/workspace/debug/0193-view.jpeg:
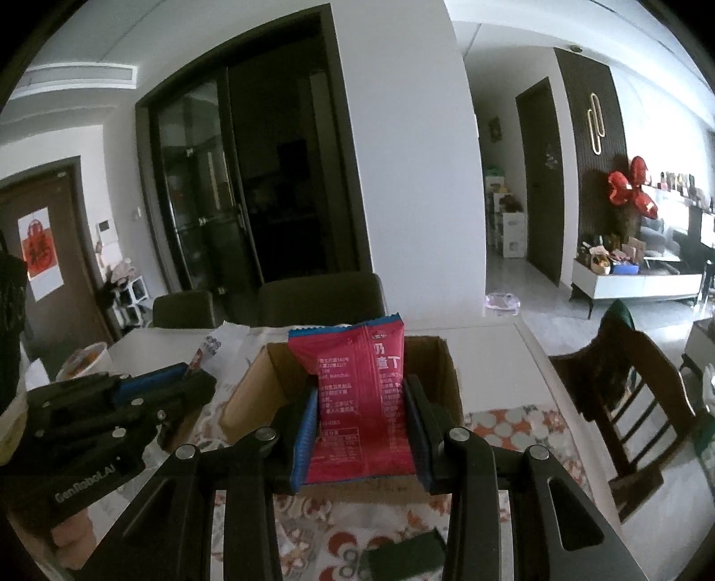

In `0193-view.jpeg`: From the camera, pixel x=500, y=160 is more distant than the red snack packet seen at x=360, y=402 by 122.4 inches.
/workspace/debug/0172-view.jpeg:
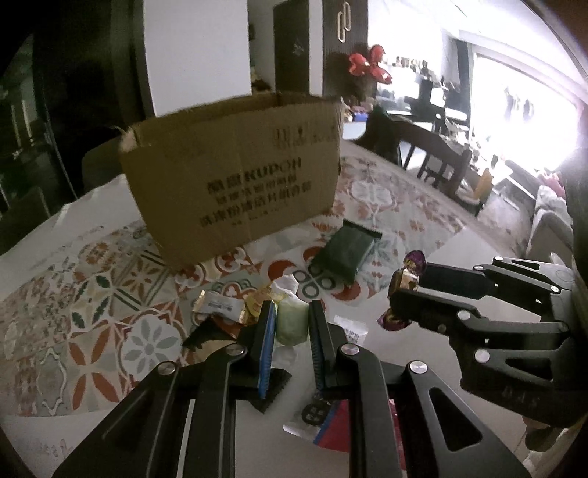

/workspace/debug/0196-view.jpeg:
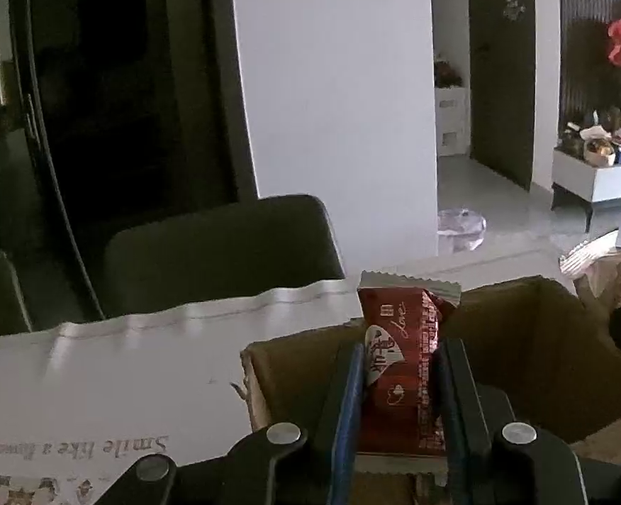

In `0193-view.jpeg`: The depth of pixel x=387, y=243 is 52.9 inches.
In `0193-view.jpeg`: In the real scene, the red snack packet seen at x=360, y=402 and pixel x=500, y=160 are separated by 169.1 inches, point to point.
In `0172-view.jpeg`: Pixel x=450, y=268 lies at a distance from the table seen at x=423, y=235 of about 6.8 inches.
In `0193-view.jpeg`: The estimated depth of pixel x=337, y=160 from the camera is 51.0 inches.
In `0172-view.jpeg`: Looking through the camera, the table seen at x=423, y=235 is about 10.8 inches away.
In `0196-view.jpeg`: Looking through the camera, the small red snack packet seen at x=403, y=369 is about 4.4 inches away.
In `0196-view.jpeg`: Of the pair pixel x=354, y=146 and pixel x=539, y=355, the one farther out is pixel x=354, y=146.
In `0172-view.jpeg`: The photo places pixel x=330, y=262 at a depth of 9.2 inches.
